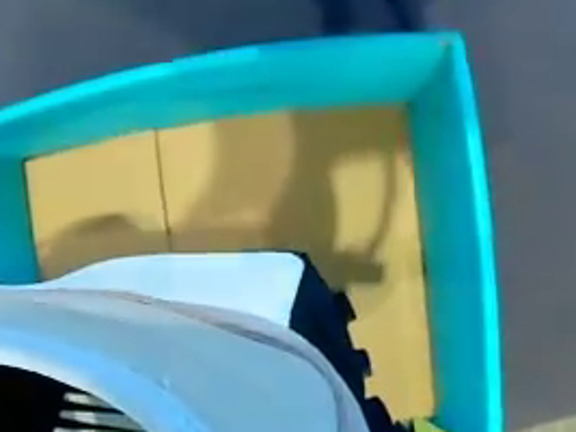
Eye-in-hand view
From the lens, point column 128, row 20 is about 0.380 meters away.
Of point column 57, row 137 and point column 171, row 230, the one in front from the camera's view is point column 57, row 137.
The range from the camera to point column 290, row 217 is 0.375 meters.
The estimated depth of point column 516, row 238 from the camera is 0.366 meters.
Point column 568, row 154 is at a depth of 0.359 meters.
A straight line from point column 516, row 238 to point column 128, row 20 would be 0.406 meters long.
